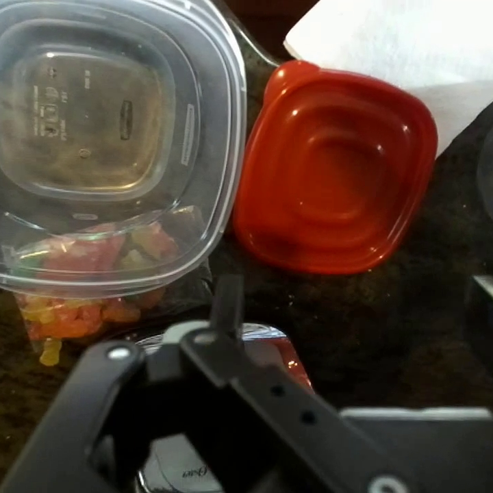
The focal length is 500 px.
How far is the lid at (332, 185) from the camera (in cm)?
38.6
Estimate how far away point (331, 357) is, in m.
0.476
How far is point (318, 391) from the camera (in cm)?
48.9
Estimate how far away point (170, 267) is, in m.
0.291
